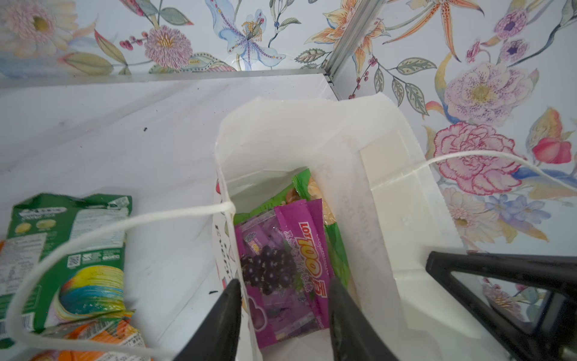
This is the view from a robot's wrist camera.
**Question:** how much further is the surface at (181, 78) than the surface at (65, 333) from the cam
Reply in plain English.
**Answer:** 22.8 cm farther.

**Question:** What depth would a depth sensor at the camera report for the surface at (105, 94)? Reply in plain English.
**Answer:** The depth is 37.5 cm.

**Question:** From where this photo was taken, how far away is the surface at (94, 293)? Reply in plain English.
**Answer:** About 24.4 cm from the camera.

**Question:** Need depth of the surface at (291, 328) from the camera. Reply in plain English.
**Answer:** Somewhere near 23.7 cm.

**Question:** The surface at (146, 79) — depth? Reply in plain English.
**Answer:** The camera is 42.5 cm from the surface at (146, 79).

**Question:** Let me know the depth of the surface at (495, 43). Reply in plain English.
**Answer:** The depth is 36.0 cm.

